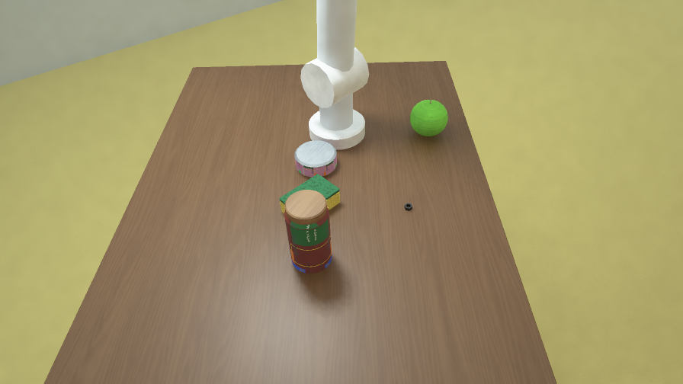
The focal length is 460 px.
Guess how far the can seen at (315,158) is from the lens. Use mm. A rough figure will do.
About 907mm
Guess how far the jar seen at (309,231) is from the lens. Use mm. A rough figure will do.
About 672mm
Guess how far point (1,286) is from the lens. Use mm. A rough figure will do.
About 1821mm
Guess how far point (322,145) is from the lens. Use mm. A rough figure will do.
About 939mm
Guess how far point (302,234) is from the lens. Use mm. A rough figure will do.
About 677mm
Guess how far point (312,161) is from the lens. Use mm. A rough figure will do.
About 901mm
